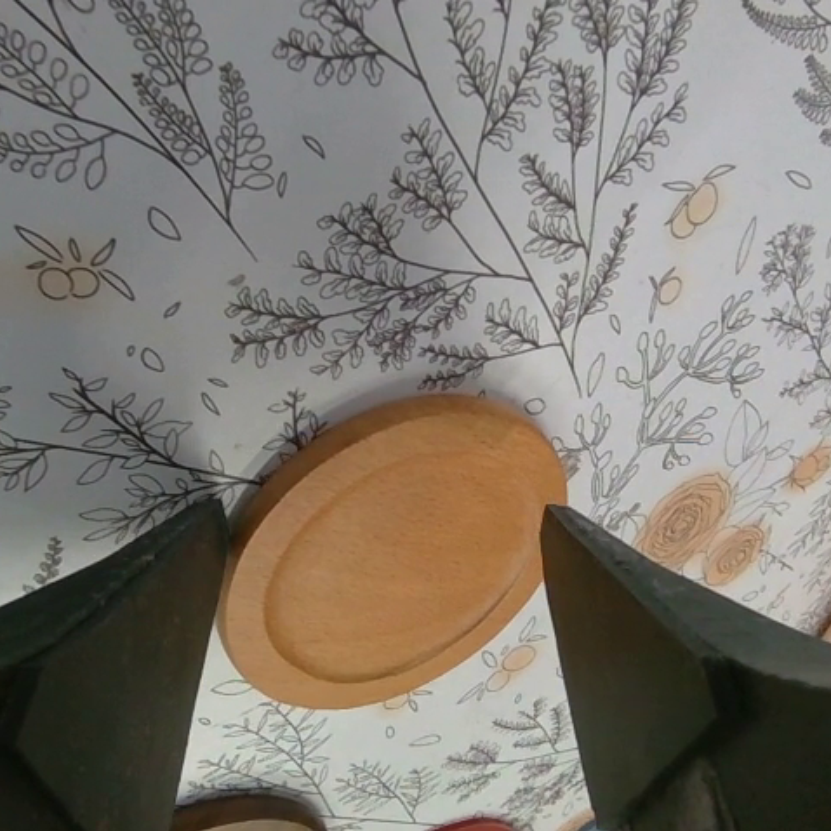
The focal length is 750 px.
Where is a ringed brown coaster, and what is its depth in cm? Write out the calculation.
Pixel: (385, 565)
Edge pixels: (236, 666), (540, 434)
Apparent size = √((540 - 236)² + (666 - 434)²) = 382 px
Actual size ≈ 8.7 cm
Depth = focal length · actual size / apparent size = 750 · 8.7 / 382 = 17.1 cm
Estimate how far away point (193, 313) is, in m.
0.127
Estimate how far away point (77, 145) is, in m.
0.106
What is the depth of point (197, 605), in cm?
12.6
